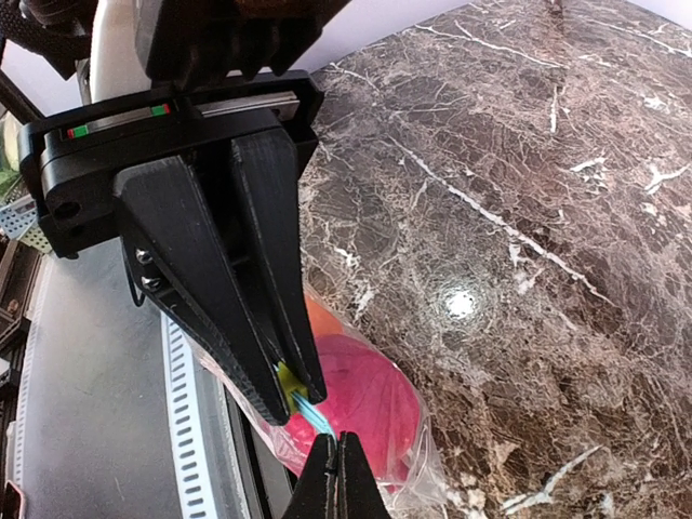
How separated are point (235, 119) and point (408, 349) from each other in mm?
205

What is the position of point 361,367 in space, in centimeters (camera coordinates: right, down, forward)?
(1.1, 4.6, 15.5)

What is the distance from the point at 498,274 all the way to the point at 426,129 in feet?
0.628

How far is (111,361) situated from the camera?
37.0 cm

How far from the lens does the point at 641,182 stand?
240 millimetres

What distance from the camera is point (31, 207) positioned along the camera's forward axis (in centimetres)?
54.7

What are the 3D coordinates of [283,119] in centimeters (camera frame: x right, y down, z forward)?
(-1.8, -5.0, 12.4)

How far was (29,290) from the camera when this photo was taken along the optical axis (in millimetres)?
598

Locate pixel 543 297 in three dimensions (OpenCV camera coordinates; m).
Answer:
(0.147, 0.027, 0.234)

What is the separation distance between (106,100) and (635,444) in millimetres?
304

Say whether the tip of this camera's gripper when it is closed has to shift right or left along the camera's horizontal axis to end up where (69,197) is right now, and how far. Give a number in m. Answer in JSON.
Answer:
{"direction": "left", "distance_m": 0.068}

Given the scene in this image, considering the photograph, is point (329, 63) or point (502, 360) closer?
point (502, 360)

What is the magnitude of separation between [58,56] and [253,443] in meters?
0.289

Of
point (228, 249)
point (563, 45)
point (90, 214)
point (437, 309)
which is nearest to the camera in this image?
point (90, 214)

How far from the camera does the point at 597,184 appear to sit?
0.258 m

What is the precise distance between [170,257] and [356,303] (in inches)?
8.67

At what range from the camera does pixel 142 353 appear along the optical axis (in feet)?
1.169

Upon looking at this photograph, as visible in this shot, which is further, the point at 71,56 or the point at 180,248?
the point at 71,56

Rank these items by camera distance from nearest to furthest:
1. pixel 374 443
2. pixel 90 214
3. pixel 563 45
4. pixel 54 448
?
pixel 90 214
pixel 374 443
pixel 54 448
pixel 563 45

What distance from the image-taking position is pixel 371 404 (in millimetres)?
143

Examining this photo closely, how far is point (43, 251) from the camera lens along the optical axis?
624 millimetres

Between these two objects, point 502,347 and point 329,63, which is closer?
point 502,347

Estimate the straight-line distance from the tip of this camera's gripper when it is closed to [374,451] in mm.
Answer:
50

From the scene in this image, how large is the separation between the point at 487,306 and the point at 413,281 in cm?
6.1

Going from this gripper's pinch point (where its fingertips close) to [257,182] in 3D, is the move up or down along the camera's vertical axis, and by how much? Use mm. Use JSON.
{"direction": "up", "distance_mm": 73}

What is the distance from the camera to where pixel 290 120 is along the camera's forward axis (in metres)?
0.128

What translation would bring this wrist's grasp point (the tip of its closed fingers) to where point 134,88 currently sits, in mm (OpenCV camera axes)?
(-66, -108, 6)
